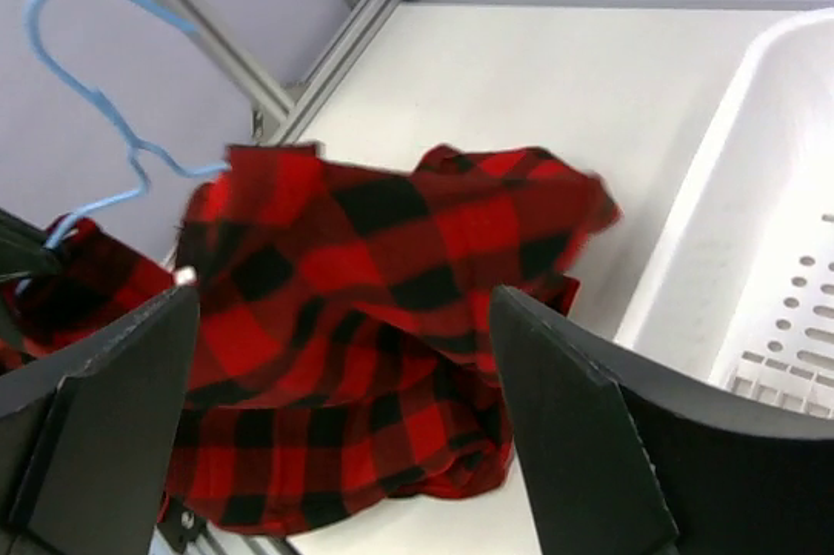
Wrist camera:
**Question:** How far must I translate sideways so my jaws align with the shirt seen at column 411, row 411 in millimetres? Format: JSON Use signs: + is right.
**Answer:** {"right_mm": 55}

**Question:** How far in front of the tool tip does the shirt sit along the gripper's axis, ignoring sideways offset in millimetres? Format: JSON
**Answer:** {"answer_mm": 111}

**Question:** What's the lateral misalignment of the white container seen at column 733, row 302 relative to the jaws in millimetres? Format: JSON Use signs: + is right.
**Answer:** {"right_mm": 294}

